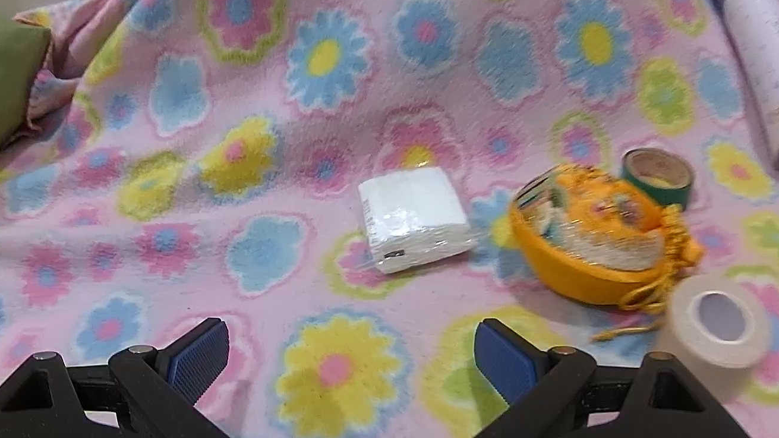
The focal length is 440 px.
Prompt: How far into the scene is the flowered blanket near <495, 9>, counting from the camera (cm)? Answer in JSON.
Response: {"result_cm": 25.6}

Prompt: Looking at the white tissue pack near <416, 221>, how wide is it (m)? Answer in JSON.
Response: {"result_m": 0.048}

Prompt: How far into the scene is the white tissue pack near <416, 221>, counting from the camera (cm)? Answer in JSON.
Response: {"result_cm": 20.9}

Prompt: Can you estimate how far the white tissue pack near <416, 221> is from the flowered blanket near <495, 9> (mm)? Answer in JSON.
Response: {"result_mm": 159}

